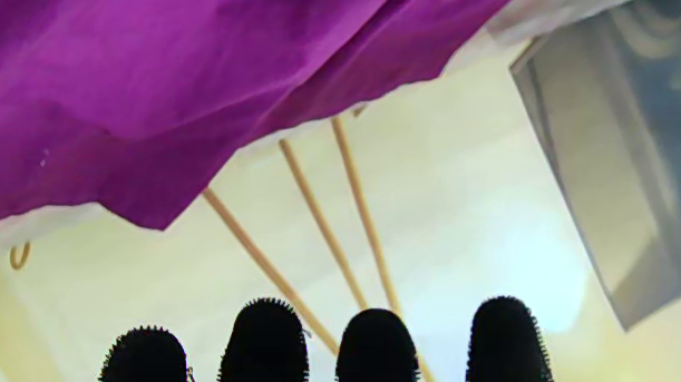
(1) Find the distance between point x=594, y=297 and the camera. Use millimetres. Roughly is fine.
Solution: 740 millimetres
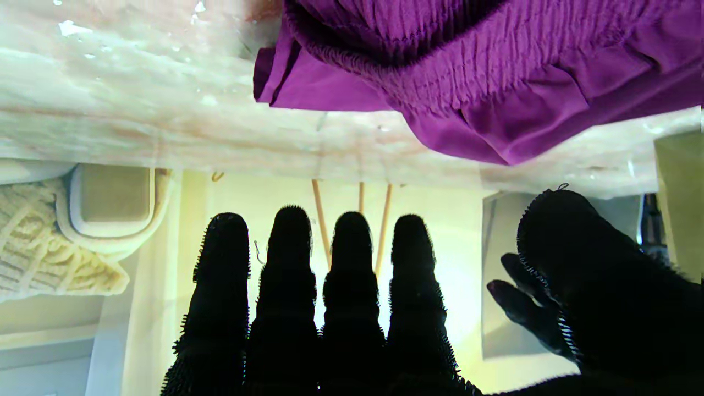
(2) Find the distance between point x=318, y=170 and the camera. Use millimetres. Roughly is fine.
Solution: 464 millimetres
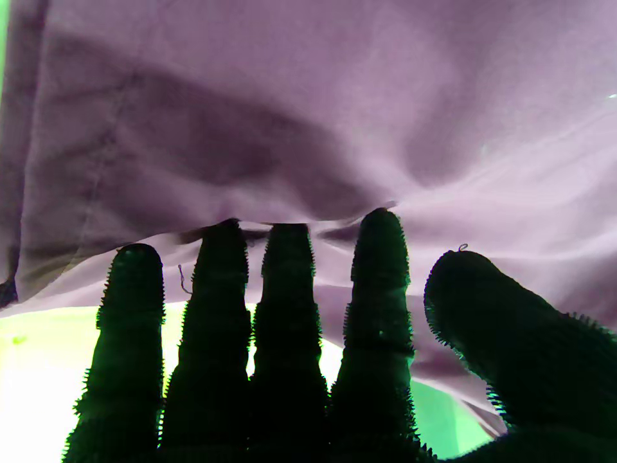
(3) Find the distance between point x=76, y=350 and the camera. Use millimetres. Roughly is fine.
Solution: 465 millimetres
